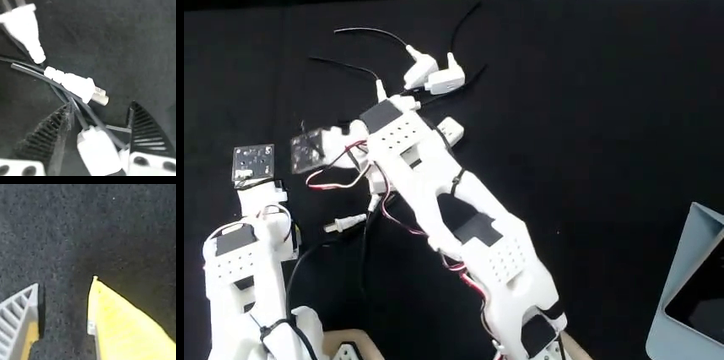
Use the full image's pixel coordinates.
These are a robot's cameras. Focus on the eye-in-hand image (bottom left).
The actual distance between point (52, 200) and point (17, 286) is close to 3.9 cm.
Of point (141, 332) and point (52, 200), the one nearer the lens is point (141, 332).
The photo places point (81, 240) at a depth of 14.0 cm.
Point (120, 224) and point (1, 349) sit about 7.0 cm from each other.
